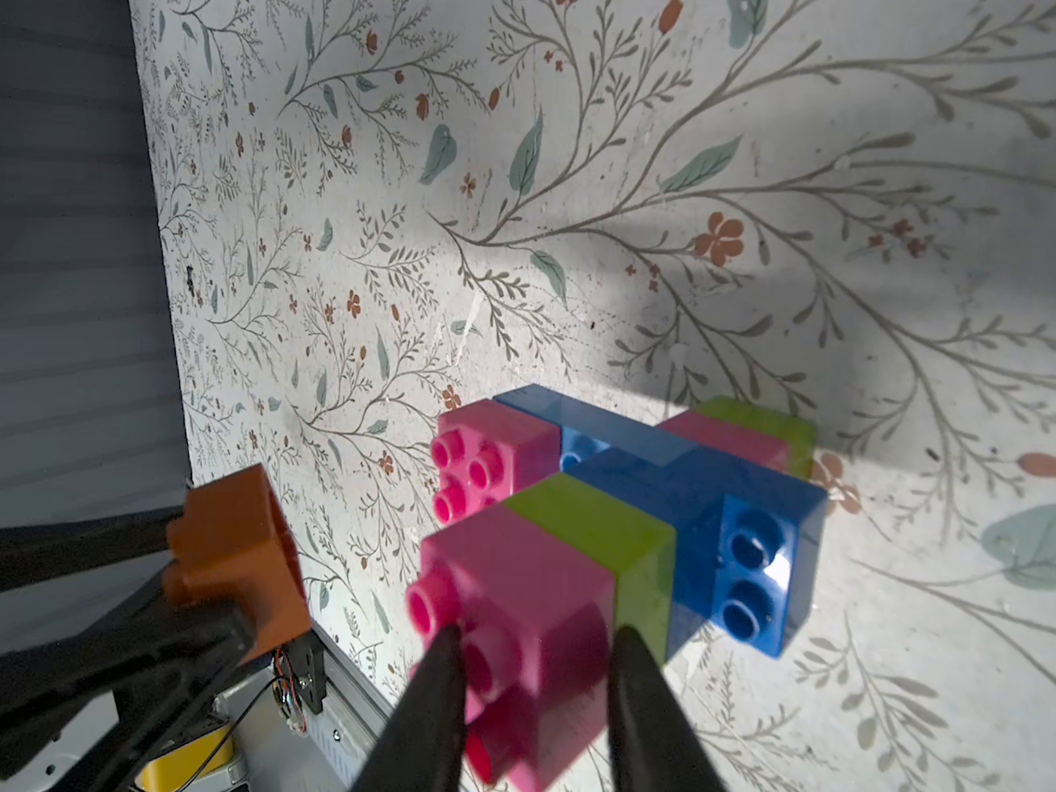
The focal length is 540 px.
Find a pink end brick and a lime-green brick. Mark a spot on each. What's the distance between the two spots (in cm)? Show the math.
Pink end brick: at (495, 448), depth ≈ 14.4 cm
Lime-green brick: at (581, 515), depth ≈ 10.9 cm
Offset in the image plane ≈ 2.1 cm
Depth offset = 14.4 - 10.9 = 3.5 cm
Total distance = sqrt(offset in the image plane^2 + depth offset^2) = sqrt(2.1^2 + 3.5^2) = 4.1 cm
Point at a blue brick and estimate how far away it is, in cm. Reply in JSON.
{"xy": [597, 428], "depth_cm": 14.9}
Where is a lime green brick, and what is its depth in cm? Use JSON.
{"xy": [770, 422], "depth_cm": 16.0}
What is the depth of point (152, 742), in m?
0.12
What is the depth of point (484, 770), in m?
0.09
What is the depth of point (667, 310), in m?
0.19
